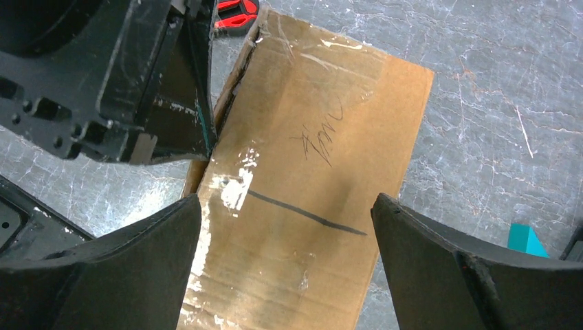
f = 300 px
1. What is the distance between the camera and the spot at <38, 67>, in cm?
7.8 cm.
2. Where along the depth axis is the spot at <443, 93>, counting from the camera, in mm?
363 mm.
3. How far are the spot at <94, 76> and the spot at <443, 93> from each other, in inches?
15.0 in.
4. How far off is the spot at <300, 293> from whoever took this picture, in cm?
16.6 cm.
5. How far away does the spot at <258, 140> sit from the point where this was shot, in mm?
173 mm.
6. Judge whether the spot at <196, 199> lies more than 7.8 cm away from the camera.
Yes.
